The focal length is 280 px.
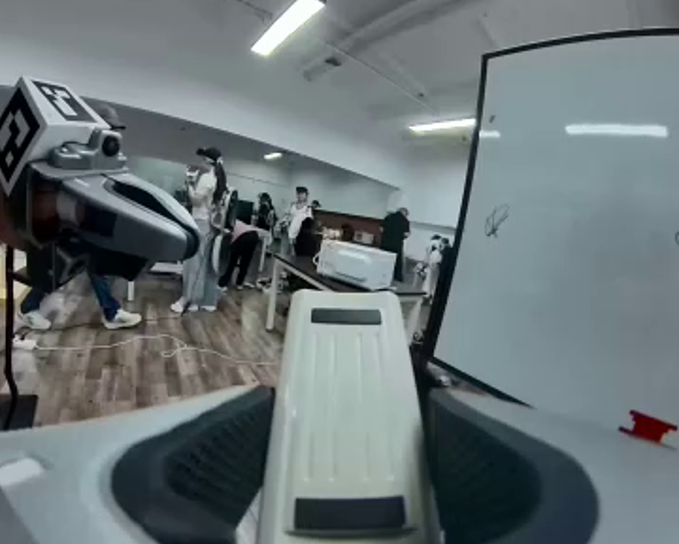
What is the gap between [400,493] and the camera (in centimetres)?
7.3

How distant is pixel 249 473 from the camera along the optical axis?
8.1cm

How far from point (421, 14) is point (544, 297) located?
3509 mm

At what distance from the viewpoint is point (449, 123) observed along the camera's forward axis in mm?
4585

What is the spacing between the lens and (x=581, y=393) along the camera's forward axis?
50.6 centimetres

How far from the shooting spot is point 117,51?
273.3 centimetres

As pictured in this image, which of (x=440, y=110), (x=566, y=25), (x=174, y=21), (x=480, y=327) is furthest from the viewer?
(x=440, y=110)

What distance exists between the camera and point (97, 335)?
217.5 centimetres

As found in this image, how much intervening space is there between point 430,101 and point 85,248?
5455 millimetres

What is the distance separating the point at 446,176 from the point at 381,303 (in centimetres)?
594.4

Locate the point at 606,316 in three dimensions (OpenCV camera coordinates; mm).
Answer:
(576, 108, 479)

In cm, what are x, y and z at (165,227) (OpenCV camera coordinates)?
(-12.4, -3.0, 18.3)

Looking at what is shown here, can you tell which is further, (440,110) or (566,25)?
(440,110)

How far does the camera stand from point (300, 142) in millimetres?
4618

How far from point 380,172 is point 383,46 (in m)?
2.65

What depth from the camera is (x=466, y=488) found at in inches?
2.53

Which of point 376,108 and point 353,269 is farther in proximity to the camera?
point 376,108

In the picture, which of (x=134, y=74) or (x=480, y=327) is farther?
(x=134, y=74)

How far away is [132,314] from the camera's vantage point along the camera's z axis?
8.658 ft

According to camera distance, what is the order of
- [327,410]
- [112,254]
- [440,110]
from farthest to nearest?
[440,110]
[112,254]
[327,410]

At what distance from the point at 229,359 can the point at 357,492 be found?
2.60 meters

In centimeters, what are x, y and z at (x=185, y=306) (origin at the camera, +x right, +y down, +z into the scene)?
(-186.2, 44.2, 324.9)

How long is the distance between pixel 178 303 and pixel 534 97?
3707 mm
